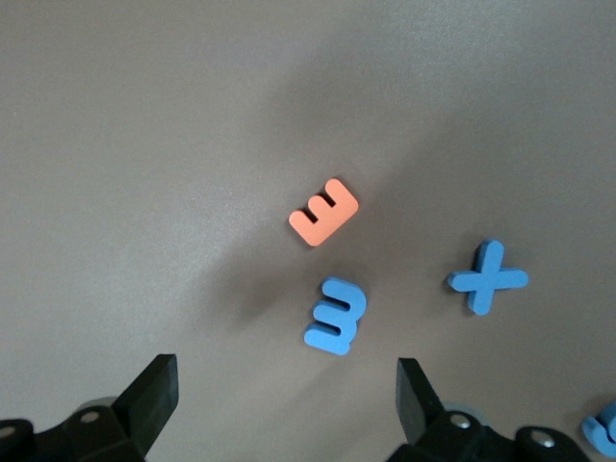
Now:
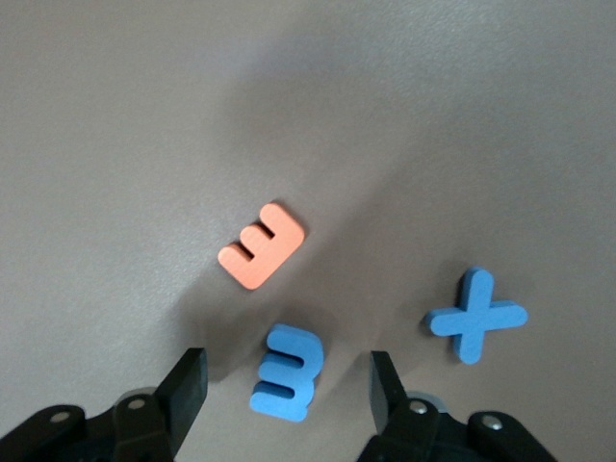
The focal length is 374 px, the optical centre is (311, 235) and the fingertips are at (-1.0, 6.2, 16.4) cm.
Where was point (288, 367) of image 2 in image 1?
[337, 310]
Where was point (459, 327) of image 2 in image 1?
[474, 286]
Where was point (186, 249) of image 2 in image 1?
[259, 213]
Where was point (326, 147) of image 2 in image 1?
[372, 132]
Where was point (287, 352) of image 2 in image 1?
[337, 298]
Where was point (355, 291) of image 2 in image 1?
[393, 252]
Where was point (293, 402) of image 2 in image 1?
[339, 339]
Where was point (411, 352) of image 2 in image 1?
[434, 305]
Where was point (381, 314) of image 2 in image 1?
[413, 272]
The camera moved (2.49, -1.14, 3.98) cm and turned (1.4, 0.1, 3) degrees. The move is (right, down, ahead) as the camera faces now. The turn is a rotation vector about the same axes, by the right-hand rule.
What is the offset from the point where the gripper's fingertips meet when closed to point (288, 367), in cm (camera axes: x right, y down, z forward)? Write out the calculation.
Same point in image 1: (337, 310)
Lens distortion: small
Corrected for the turn = (337, 310) rotated by (-1.4, -0.1, -3) degrees = (341, 318)
Parallax in x = 341 - 288 = 53 px
Pixels from centre = 341 - 311 = 30 px
Depth = (focal length * move right - pixels from centre * move ahead) / parallax = (374 * 2.49 - 30 * 3.98) / 53 = (931.26 - 119.4) / 53 = 811.86 / 53 = 15.3 cm
Right of the camera = (x - centre x) * depth / focal length = (288 - 311) * 15.3 / 374 = -0.9 cm
Down from the camera = (y - centre y) * depth / focal length = (367 - 235) * 15.3 / 374 = 5.4 cm
Offset = (right, down, depth) - fingertips = (-0.9, 5.4, 15.3) - (-1.0, 6.2, 16.4) = (0.1, -0.8, -1.1) cm
Between the fingers? yes
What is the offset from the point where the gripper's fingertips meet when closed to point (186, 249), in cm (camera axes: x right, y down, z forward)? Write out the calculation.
Same point in image 1: (259, 213)
Lens distortion: small
Corrected for the turn = (259, 213) rotated by (-1.4, -0.1, -3) degrees = (258, 225)
Parallax in x = 258 - 186 = 72 px
Pixels from centre = 258 - 311 = -53 px
Depth = (focal length * move right - pixels from centre * move ahead) / parallax = (374 * 2.49 - (-53) * 3.98) / 72 = (931.26 - (-210.94)) / 72 = 1142.2 / 72 = 15.9 cm
Right of the camera = (x - centre x) * depth / focal length = (186 - 311) * 15.9 / 374 = -5.3 cm
Down from the camera = (y - centre y) * depth / focal length = (249 - 235) * 15.9 / 374 = 0.6 cm
Offset = (right, down, depth) - fingertips = (-5.3, 0.6, 15.9) - (-1.0, 6.2, 16.4) = (-4.3, -5.6, -0.5) cm
Between the fingers? no
